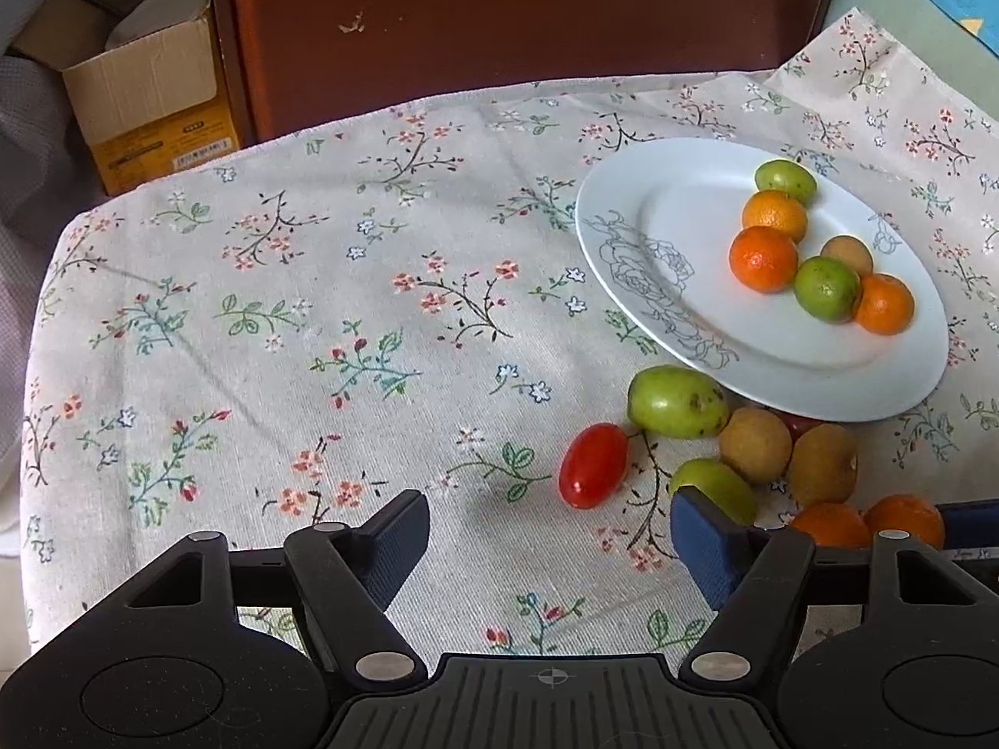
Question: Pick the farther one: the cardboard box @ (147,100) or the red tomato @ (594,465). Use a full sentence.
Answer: Of the cardboard box @ (147,100) and the red tomato @ (594,465), the more remote from the camera is the cardboard box.

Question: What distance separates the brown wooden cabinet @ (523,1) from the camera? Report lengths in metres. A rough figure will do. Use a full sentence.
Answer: The brown wooden cabinet @ (523,1) appears at a camera distance of 0.30 metres.

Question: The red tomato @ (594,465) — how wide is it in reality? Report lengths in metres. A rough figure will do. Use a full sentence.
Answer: The estimated width of the red tomato @ (594,465) is 0.02 metres.

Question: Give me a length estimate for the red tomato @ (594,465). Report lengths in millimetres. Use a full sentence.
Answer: Judging from the image, the red tomato @ (594,465) is about 31 millimetres long.

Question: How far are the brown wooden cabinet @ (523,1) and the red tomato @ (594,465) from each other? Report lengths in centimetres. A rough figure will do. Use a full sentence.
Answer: Measured in 3D, the distance from the brown wooden cabinet @ (523,1) to the red tomato @ (594,465) is 28 centimetres.

